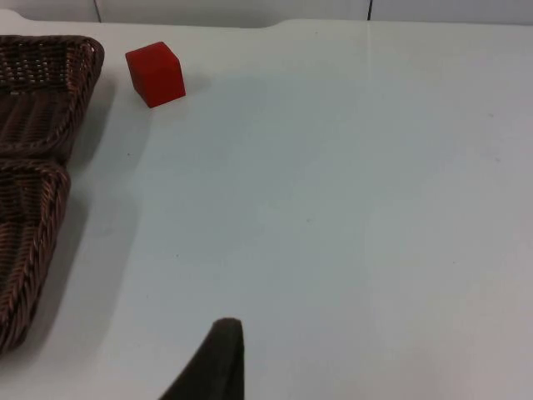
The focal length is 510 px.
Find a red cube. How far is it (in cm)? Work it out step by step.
Location: (155, 74)
Edges: (147, 46), (166, 103)
Span in the image = sqrt((166 - 147)**2 + (103 - 46)**2) = 60 px
True span ~ 6.8 cm
Distance from the camera = focal length * true span / span in the image = 510 * 6.8 / 60 = 57.8 cm
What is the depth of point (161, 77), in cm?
58.7
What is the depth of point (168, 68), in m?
0.585
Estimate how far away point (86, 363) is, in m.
0.403
